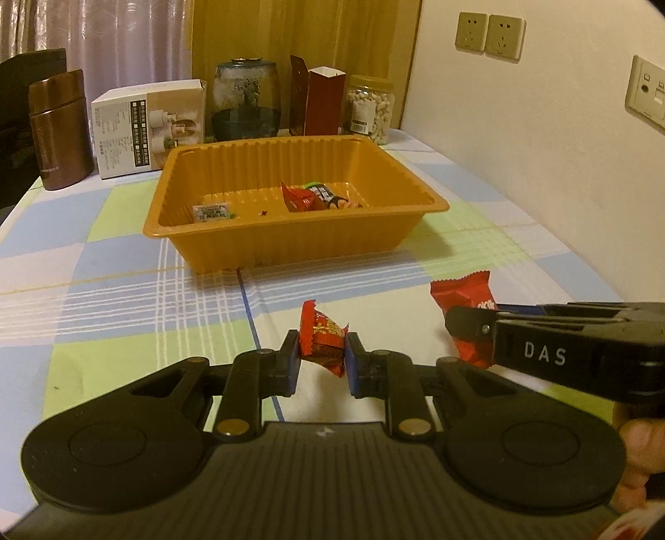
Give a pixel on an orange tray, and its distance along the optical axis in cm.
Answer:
[291,245], 26.9 cm

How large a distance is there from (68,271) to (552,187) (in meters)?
0.673

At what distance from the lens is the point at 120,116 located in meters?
0.358

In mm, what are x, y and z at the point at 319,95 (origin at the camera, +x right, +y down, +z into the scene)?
(-10, -294, 490)

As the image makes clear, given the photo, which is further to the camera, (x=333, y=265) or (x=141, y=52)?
(x=141, y=52)

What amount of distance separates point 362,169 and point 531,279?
266 mm

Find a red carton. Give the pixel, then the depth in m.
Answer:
[317,101], 0.497 m

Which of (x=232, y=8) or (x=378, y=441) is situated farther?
(x=232, y=8)

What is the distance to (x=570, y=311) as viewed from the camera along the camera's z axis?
143 mm

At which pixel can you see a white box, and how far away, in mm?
(148, 128), 392 mm

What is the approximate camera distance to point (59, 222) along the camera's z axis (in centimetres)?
30.6

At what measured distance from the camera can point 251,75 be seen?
0.429 m

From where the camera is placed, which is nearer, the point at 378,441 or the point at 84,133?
the point at 378,441

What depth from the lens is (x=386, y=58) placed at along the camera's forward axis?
23.89 inches

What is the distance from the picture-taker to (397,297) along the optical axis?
273 mm

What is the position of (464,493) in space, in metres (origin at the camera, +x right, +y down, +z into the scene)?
(0.024, 0.040, 0.039)

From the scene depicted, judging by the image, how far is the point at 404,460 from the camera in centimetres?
5.0

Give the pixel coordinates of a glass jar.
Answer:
(245, 101)

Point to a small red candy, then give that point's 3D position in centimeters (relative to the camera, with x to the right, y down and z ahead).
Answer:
(323,339), at (-0.1, 3.7, 14.6)

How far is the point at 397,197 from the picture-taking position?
34.4cm

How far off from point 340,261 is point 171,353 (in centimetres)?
17.7

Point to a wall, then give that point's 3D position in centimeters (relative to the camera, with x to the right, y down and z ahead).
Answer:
[540, 137], at (35.9, -20.9, 39.6)

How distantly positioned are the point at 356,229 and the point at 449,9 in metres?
0.608
